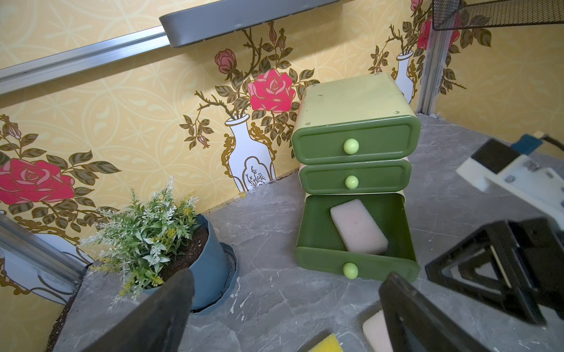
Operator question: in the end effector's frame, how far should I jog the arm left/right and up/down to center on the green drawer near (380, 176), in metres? 0.169 m right, 0.076 m down
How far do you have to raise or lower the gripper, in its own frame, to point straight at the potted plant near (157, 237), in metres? 0.118 m down
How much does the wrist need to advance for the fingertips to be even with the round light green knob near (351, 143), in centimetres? 23.9 cm
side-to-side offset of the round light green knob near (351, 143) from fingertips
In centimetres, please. 10.9 cm right
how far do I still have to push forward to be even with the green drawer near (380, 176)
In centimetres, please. 24.0 cm
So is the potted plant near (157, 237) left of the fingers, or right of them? left
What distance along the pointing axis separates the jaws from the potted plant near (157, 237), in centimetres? 14.7 cm
